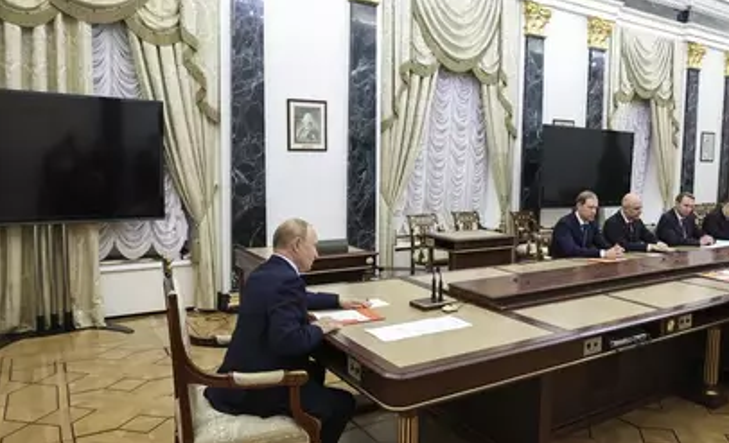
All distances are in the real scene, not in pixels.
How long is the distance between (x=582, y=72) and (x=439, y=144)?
8.55 ft

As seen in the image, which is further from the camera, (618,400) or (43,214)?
(43,214)

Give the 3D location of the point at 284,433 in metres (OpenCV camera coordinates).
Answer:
(-0.31, 0.86, 2.40)

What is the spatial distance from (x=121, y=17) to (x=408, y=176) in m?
3.20

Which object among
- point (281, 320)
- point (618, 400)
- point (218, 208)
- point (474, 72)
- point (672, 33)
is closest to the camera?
point (281, 320)

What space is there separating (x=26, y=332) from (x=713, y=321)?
16.9 ft

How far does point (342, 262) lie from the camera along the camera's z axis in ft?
16.9

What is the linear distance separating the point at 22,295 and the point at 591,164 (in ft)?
21.9

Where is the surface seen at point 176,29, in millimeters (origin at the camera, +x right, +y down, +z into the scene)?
(-1647, -1721, 5319)

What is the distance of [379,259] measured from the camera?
21.5 ft

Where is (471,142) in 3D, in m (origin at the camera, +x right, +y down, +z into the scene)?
(1.40, -1.02, 7.26)

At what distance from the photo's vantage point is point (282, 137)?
5860mm

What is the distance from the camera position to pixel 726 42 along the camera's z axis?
9321mm

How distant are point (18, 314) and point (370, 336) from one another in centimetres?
374

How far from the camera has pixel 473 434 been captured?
3.09 metres

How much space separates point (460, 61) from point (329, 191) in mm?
2289

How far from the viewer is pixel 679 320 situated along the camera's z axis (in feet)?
9.46

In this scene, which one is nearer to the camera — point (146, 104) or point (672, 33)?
point (146, 104)

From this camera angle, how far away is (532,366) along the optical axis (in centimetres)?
235

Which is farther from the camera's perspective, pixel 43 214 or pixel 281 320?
pixel 43 214

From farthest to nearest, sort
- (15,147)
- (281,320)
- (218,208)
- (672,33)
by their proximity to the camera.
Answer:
1. (672,33)
2. (218,208)
3. (15,147)
4. (281,320)

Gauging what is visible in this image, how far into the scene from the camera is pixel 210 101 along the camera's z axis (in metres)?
5.50

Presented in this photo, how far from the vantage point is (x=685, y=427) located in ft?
10.5
